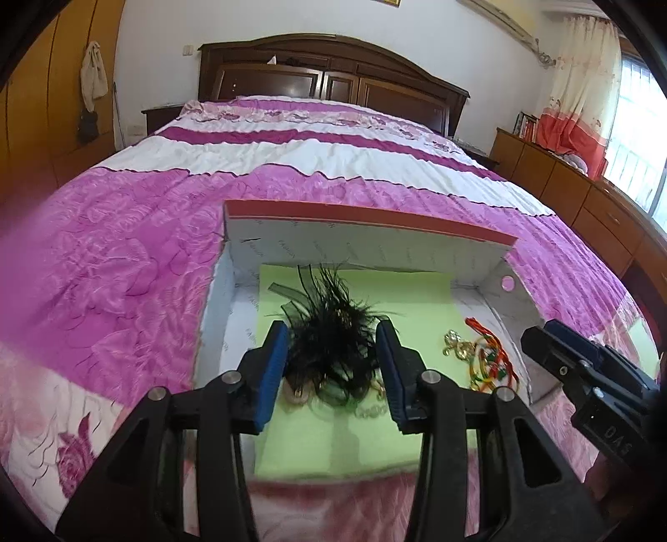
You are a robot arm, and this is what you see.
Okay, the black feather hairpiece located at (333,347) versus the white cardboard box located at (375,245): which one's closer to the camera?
the black feather hairpiece
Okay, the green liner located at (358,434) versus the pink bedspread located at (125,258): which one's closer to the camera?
the green liner
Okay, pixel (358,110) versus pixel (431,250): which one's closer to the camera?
pixel (431,250)
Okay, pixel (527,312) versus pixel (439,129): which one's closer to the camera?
pixel (527,312)
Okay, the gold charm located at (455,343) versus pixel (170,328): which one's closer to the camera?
pixel (170,328)
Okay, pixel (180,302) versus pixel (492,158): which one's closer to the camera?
pixel (180,302)
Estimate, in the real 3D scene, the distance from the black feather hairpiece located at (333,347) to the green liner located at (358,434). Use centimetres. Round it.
about 6 centimetres
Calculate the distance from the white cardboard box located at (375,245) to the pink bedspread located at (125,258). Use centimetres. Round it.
about 24 centimetres
